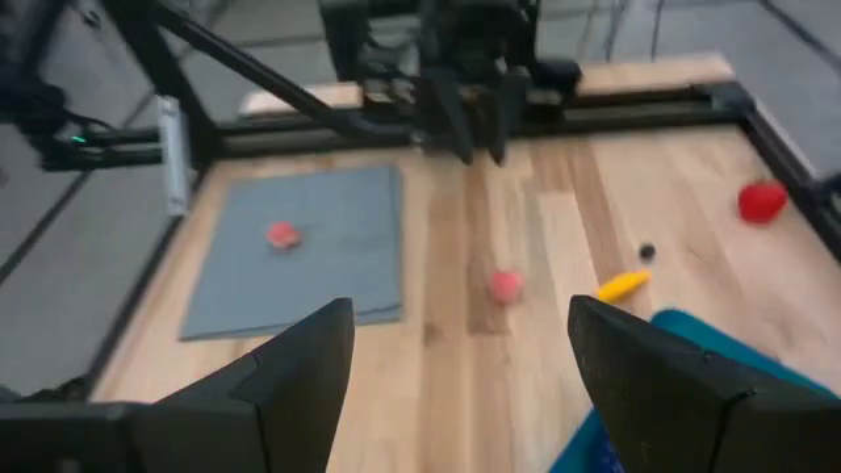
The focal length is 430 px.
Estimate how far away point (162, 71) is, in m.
0.519
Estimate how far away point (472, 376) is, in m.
0.378
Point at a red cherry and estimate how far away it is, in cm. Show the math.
Position in the image: (764, 196)
Endpoints: (762, 181), (762, 222)
Span in the image = 222 − 181 = 41 px
True span ≈ 4.3 cm
Depth = focal length × true span / span in the image = 430 × 4.3 / 41 = 45.1 cm
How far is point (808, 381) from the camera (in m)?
0.288
